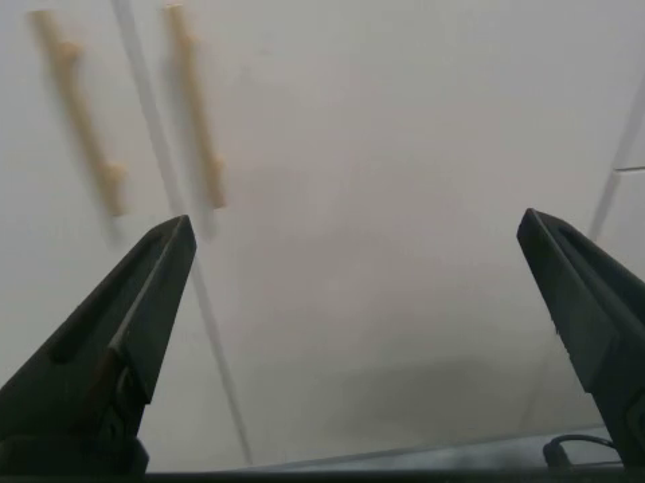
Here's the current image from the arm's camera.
Checking: how far is point 567,149 from my camera right now?
[A] 658 mm
[B] 390 mm
[B]
Checking: how far is point 207,462 from my camera right now?
[A] 315 mm
[B] 635 mm
[B]
Checking: how far is point 219,153 from my camera right now?
[A] 355 mm
[B] 226 mm
[A]
Checking: how far is point 253,405 from my camera right now?
[A] 1241 mm
[B] 565 mm
[B]
Checking: how far is point 61,299 from my camera right now?
[A] 425 mm
[B] 291 mm
[A]
Checking: how far is point 468,380 from my camera right now?
[A] 2640 mm
[B] 1242 mm
[C] 585 mm
[C]
What's the distance from my viewpoint to point 434,313?
[A] 498 mm
[B] 828 mm
[A]
what's the real distance point 468,380 to point 219,153
[A] 226 mm
[B] 441 mm
[C] 116 mm
[B]
